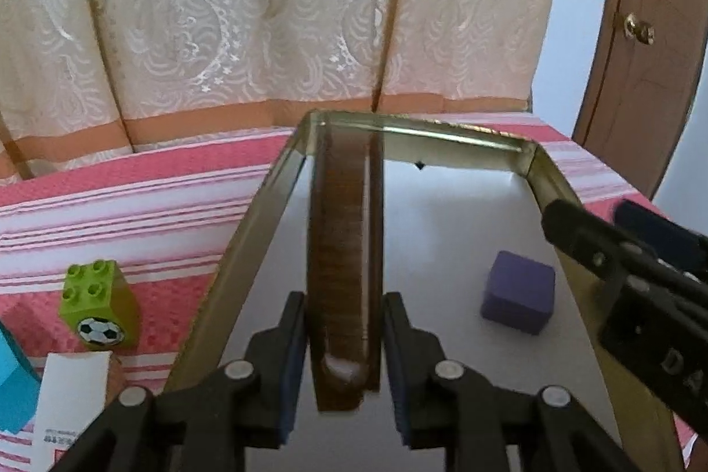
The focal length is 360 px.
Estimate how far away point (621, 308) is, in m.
0.065
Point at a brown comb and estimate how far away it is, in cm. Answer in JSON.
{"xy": [345, 216], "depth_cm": 9.6}
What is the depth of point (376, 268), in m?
0.101
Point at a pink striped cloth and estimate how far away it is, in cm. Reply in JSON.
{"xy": [165, 213], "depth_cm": 24.6}
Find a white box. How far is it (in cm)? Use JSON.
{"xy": [78, 384], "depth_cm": 11.0}
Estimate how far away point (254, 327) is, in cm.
16.7
